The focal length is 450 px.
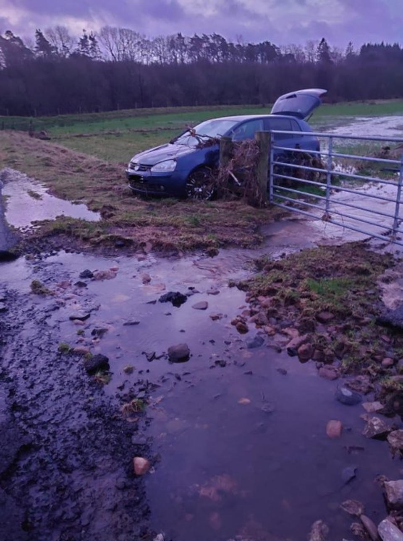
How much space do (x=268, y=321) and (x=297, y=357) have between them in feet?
2.14

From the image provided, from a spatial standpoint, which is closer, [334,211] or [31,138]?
[334,211]

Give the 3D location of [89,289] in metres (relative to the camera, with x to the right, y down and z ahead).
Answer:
(-1.37, 0.23, 5.54)

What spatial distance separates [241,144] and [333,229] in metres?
2.79

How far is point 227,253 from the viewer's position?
21.8 ft

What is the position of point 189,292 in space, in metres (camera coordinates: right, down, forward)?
(-0.15, 0.26, 5.38)

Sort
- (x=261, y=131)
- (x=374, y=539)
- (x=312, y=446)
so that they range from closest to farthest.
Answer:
(x=374, y=539), (x=312, y=446), (x=261, y=131)

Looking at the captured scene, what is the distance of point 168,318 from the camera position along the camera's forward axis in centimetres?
475

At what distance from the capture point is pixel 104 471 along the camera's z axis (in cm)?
283

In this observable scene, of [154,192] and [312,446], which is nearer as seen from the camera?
[312,446]

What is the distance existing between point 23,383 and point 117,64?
83.6 metres

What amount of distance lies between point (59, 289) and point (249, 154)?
16.4 ft

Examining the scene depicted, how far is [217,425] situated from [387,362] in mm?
1592

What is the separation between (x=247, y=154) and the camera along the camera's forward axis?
29.3 ft

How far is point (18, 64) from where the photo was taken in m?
69.2

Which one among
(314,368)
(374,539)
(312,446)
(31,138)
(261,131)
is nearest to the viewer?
(374,539)

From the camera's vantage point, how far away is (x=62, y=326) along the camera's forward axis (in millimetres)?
4602

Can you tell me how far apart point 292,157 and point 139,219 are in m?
3.96

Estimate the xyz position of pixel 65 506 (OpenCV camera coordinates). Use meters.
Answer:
(-0.78, 1.35, 2.59)

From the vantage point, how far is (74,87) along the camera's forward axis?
224 feet

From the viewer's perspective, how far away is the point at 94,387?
3.65 meters

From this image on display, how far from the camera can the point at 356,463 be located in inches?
112
